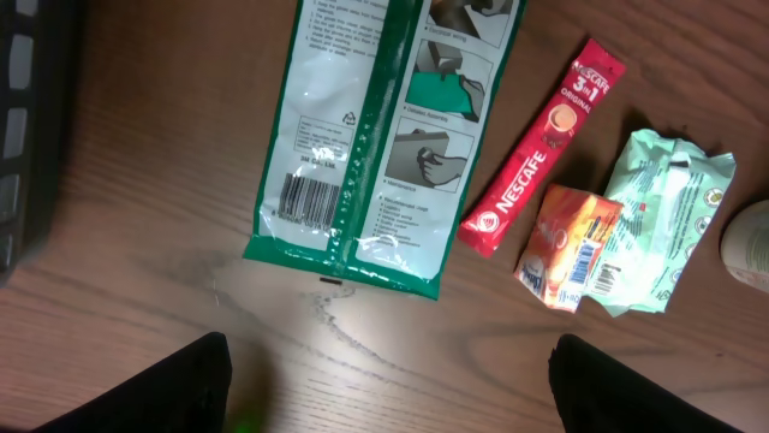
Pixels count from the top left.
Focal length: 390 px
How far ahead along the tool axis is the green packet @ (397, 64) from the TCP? Roughly 0.184 m.
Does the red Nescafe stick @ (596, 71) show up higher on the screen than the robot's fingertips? Yes.
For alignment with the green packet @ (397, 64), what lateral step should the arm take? Maybe 0.006 m right.
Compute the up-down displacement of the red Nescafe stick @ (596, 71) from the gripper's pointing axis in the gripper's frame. Should be 0.046 m up.
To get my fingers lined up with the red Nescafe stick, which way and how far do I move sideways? About 0.136 m right.
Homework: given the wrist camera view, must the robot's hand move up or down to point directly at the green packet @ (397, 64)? Up, in the camera frame.
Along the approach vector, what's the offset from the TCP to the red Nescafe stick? The red Nescafe stick is 0.198 m ahead.
